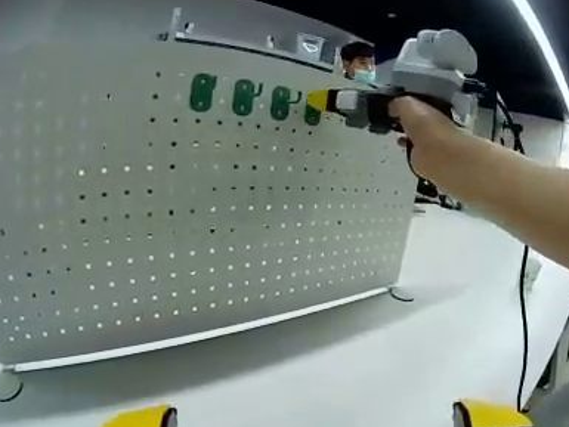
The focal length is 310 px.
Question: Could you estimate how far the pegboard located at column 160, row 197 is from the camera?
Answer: About 13.0 in

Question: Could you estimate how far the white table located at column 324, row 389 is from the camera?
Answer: About 12.5 in

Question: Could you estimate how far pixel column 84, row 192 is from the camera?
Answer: About 11.1 in

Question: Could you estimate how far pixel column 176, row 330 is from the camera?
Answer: About 14.7 in

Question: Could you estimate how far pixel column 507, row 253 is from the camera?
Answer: About 39.3 in

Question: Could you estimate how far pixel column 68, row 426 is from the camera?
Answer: About 8.1 in

